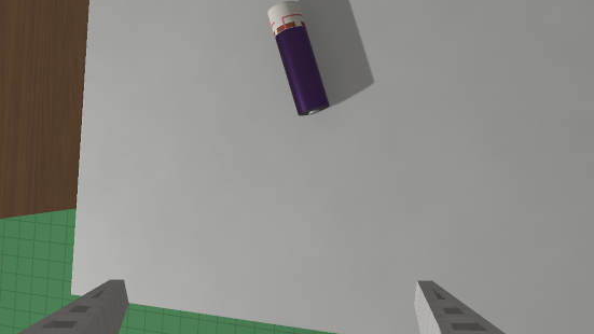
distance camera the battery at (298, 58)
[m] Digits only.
0.304

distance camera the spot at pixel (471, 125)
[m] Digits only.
0.303

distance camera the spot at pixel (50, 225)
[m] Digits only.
1.247

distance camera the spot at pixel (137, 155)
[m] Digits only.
0.350

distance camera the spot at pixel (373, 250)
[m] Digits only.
0.316

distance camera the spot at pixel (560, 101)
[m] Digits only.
0.292

